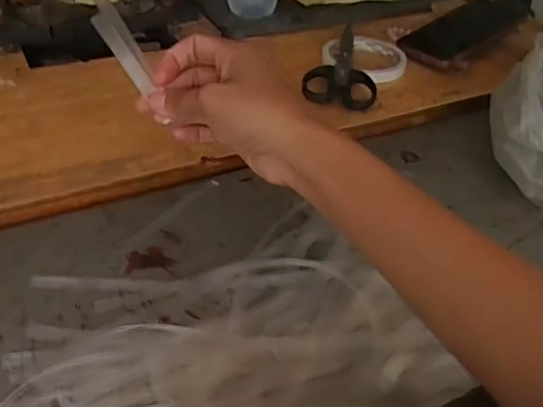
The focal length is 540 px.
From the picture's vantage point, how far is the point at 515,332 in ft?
0.716

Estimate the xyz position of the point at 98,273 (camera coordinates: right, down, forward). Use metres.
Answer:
(-0.118, 0.048, 0.370)

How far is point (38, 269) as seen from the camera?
14.58 inches

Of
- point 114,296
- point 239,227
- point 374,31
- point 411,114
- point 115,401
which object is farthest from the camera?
point 374,31

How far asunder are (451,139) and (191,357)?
1.117 feet

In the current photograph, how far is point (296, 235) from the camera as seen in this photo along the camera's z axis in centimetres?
40.3

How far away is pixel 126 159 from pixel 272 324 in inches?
7.87

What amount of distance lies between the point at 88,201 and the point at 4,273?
0.083 meters

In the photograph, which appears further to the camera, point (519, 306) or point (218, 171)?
point (218, 171)

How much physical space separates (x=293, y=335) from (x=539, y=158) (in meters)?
0.271

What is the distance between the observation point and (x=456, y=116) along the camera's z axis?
0.552m

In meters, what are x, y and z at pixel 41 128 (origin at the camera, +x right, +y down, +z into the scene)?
(-0.199, -0.065, 0.474)

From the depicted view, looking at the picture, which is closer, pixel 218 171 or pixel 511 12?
pixel 218 171

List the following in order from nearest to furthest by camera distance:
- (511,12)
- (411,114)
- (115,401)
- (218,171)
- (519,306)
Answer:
(519,306) < (115,401) < (218,171) < (411,114) < (511,12)

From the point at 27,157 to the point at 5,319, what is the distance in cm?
15.9

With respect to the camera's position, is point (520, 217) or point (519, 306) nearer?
point (519, 306)

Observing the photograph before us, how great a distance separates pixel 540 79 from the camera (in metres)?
0.431

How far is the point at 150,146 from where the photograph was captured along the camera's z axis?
461 mm

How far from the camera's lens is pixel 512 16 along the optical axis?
1.331 metres

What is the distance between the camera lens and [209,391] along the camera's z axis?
295 mm

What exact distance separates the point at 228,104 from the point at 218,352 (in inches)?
5.65

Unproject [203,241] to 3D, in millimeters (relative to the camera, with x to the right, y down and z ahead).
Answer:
(-51, 28, 404)

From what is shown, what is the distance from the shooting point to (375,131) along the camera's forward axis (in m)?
0.527
